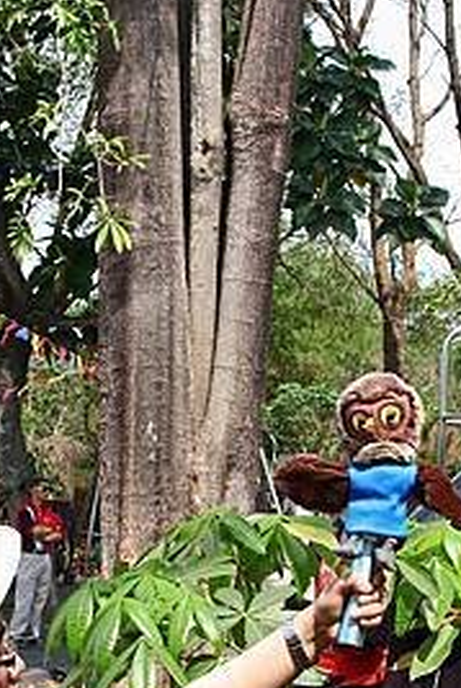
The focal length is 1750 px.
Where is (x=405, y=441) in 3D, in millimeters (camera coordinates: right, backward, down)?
(334, -3350, 187)

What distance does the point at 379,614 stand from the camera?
8.25ft

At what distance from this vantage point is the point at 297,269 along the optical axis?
105 feet

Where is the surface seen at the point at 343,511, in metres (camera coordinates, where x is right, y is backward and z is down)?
(0.20, -3.06, 0.29)

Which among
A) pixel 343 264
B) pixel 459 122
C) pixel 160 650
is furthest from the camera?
pixel 343 264

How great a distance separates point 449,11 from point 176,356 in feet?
53.0

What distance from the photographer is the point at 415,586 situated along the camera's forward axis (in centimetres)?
328

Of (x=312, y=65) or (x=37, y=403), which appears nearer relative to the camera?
(x=312, y=65)

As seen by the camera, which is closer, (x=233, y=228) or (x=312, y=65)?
(x=233, y=228)

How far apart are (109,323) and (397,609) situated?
404 centimetres

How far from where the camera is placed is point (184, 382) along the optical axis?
7.33m

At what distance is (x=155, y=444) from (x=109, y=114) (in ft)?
4.64

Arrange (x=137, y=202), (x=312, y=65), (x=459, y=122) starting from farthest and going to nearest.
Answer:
(x=459, y=122) → (x=312, y=65) → (x=137, y=202)

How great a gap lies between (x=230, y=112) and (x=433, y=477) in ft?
14.4

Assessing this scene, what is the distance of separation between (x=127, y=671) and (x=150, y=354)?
3.94 meters

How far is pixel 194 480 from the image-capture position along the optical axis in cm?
734

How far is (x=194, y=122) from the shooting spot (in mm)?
7636

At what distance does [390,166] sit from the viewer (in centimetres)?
1157

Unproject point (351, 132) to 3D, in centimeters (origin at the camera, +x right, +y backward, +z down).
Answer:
(77, -1123, -134)

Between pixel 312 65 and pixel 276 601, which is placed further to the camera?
pixel 312 65

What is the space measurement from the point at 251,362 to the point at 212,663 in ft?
13.3

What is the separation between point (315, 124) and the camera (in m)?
11.2

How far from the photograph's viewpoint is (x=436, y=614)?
3.29 meters
